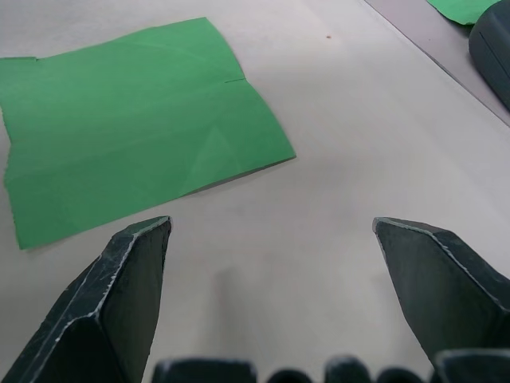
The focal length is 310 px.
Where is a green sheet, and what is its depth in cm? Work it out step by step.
Pixel: (123, 125)
Opposite edges: (10, 156), (243, 76)
Span in the image = sqrt((243 - 10)^2 + (156 - 76)^2) = 246 px
Actual span: about 13.6 cm
Distance from the camera = focal length * actual span / span in the image = 310 * 13.6 / 246 = 17.1 cm
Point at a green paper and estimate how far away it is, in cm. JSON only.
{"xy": [464, 12], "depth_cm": 23.2}
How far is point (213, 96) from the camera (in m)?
0.185
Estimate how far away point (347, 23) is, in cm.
23.3
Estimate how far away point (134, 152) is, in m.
0.163
